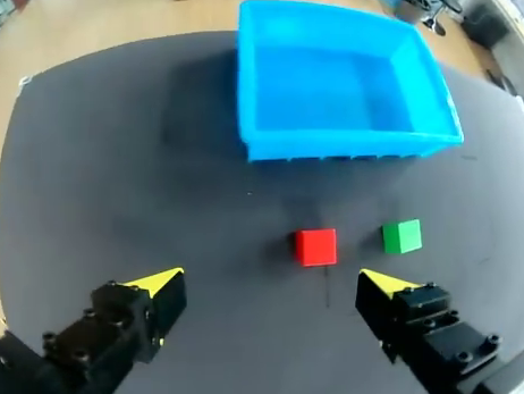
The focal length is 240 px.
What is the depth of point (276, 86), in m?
0.248
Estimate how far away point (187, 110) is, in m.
0.239
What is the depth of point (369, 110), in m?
0.257
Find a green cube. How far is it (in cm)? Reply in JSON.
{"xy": [402, 236], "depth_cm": 20.2}
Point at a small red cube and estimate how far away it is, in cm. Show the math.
Pixel: (317, 248)
Endpoints: (316, 229), (316, 265)
Span in pixels = 265 - 229 = 36 px
Actual span ≈ 3.0 cm
Depth = focal length * actual span / span in pixels = 240 * 3.0 / 36 = 20.0 cm
